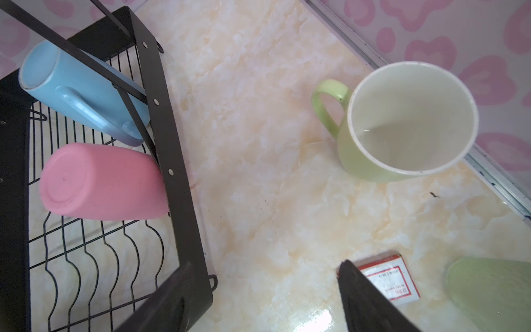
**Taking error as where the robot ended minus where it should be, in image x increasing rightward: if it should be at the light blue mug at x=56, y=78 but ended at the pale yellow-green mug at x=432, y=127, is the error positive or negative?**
positive

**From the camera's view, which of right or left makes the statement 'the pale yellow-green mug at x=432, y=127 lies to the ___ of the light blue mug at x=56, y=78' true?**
right

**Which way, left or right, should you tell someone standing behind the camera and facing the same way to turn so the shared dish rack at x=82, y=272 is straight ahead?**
left

